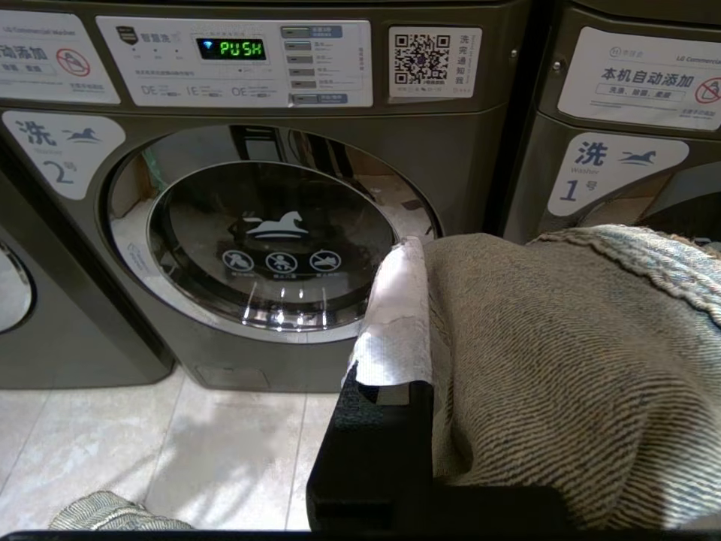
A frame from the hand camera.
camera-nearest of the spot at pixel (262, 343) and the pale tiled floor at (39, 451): spot at pixel (262, 343)
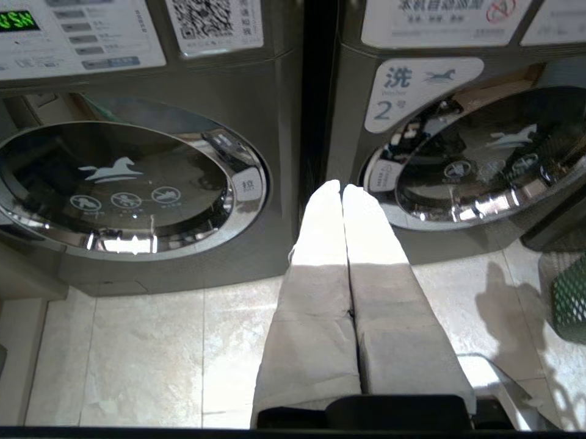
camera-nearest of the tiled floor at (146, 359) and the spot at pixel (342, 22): spot at pixel (342, 22)
